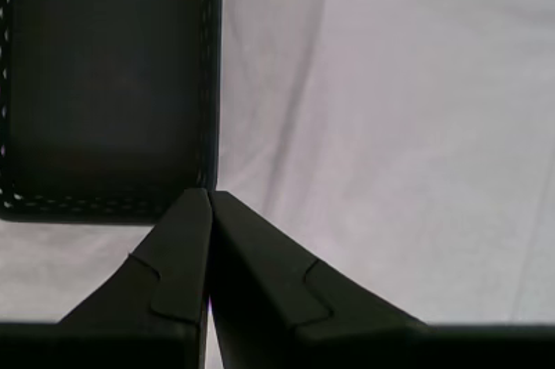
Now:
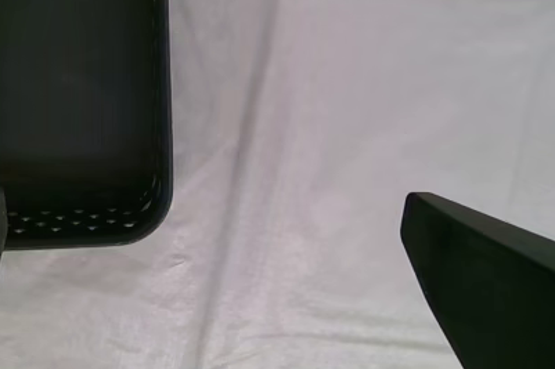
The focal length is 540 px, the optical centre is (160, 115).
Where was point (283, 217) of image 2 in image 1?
[315, 220]
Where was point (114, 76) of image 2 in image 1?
[167, 81]
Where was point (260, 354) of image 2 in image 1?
hidden
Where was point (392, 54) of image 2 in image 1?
[425, 74]
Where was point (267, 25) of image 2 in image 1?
[309, 42]
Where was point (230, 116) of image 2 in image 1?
[270, 123]
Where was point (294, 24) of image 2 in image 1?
[333, 42]
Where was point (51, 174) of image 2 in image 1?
[105, 166]
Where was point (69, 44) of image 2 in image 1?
[129, 50]
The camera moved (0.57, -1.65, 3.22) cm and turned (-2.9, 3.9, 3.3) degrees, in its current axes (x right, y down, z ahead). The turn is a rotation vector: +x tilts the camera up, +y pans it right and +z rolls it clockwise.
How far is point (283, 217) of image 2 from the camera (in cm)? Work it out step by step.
Match in image 1: (315, 220)
Lens distortion: small
Corrected for the turn = (315, 220) rotated by (2.9, -3.9, -3.3) degrees = (280, 183)
Shift in y = 183 - 217 = -34 px
Pixels from centre = 183 - 115 = 68 px
Depth = (focal length * move down - pixels from centre * move ahead) / shift = (540 * (-1.65) - 68 * 3.22) / (-34) = (-891 - 218.96) / (-34) = -1109.96 / (-34) = 32.6 cm
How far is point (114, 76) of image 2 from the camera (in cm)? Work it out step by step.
Match in image 1: (167, 81)
Lens distortion: small
Corrected for the turn = (167, 81) rotated by (2.9, -3.9, -3.3) degrees = (127, 54)
Shift in y = 54 - 76 = -22 px
Pixels from centre = 54 - 115 = -61 px
Depth = (focal length * move down - pixels from centre * move ahead) / shift = (540 * (-1.65) - (-61) * 3.22) / (-22) = (-891 - (-196.42)) / (-22) = -694.58 / (-22) = 31.6 cm
